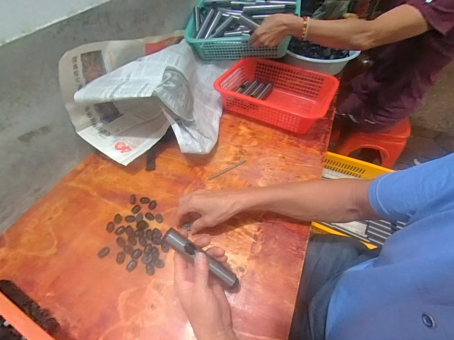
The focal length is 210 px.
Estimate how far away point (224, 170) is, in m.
0.56
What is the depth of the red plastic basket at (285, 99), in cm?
70.1
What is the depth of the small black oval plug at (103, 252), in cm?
42.5
